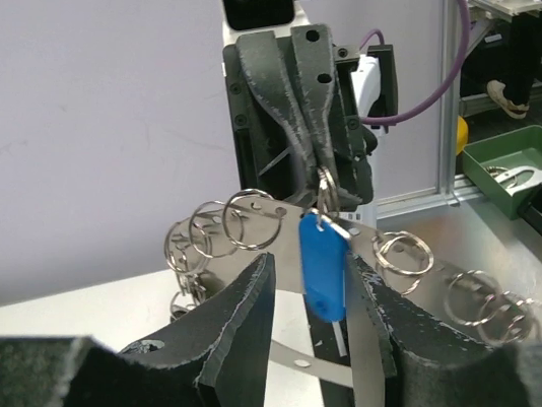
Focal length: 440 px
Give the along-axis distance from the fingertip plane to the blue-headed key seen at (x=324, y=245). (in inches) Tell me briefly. Approx. 0.4 inches.
